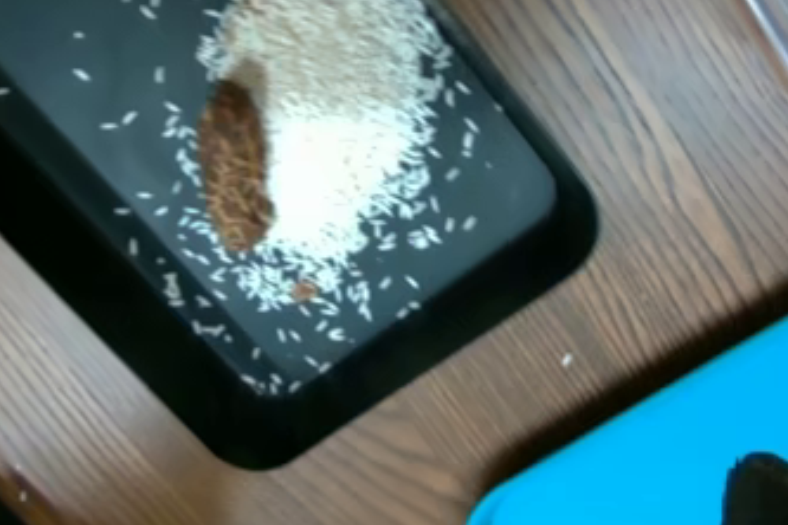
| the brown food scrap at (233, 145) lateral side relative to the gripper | Left. |
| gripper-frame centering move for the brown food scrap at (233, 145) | 4.7 centimeters left, 3.2 centimeters down. |
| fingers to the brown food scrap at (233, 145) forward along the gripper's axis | 19.8 centimeters. |
